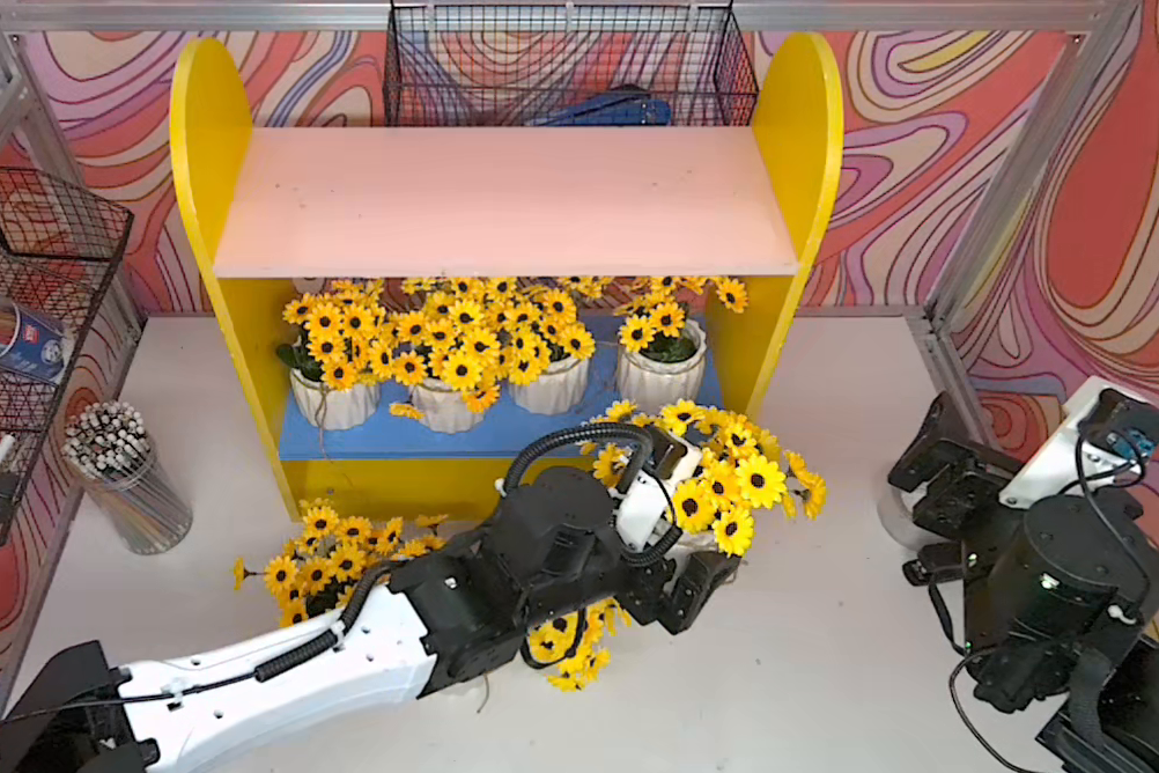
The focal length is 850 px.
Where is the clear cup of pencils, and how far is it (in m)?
(110, 448), 0.849 m
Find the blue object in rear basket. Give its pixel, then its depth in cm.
(627, 107), 90.4 cm
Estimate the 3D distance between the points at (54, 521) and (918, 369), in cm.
115.6
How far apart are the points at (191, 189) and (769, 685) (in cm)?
75.1
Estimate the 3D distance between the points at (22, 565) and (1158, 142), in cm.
131.1
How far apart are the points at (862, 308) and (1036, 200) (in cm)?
27.0
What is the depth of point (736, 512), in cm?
60.7
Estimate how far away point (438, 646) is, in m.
0.530
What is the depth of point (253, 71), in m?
0.983
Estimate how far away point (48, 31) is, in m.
0.939
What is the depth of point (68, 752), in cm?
46.4
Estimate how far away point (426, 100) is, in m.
1.018
